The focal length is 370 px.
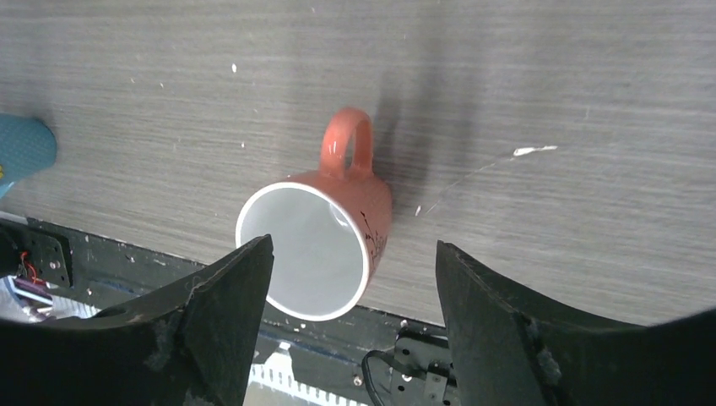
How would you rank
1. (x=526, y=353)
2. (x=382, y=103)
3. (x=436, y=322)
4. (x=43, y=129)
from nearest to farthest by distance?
(x=526, y=353) → (x=382, y=103) → (x=436, y=322) → (x=43, y=129)

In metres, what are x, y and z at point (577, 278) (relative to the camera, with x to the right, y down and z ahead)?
(0.152, 0.052, 0.254)

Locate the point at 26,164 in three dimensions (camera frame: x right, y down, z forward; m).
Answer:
(-0.341, -0.041, 0.370)

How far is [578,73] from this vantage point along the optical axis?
0.219 m

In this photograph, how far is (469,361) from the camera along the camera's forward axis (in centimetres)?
10.0

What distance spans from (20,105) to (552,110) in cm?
52.3

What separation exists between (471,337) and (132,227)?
407 mm

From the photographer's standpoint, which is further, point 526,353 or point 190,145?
point 190,145

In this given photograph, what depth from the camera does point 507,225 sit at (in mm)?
260

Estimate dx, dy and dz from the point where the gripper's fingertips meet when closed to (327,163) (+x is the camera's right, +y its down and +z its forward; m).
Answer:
(-0.015, -0.039, 0.050)

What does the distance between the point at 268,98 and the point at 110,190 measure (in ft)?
0.746

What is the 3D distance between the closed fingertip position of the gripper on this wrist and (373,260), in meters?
0.047

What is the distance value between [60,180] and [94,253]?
90 millimetres

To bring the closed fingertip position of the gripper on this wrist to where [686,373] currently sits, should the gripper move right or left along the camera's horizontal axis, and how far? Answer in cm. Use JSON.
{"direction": "right", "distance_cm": 3.7}

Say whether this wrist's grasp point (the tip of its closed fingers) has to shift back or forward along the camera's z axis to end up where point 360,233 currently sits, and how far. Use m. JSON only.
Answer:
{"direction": "forward", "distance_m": 0.034}

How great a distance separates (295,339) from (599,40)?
1.114 ft

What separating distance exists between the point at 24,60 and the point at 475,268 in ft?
1.618

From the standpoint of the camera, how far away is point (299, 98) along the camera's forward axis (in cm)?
28.4

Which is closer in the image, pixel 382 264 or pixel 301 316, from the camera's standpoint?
pixel 301 316

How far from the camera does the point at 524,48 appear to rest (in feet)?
0.735

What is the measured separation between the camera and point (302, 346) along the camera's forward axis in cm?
35.8

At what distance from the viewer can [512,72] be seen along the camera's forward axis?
23.0 centimetres

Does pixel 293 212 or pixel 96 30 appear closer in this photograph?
pixel 293 212

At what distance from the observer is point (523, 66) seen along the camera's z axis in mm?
227

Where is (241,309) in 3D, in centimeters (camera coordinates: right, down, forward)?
(-3.6, 3.2, 11.0)

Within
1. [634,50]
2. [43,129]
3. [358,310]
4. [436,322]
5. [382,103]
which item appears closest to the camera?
[634,50]

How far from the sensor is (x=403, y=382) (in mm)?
322
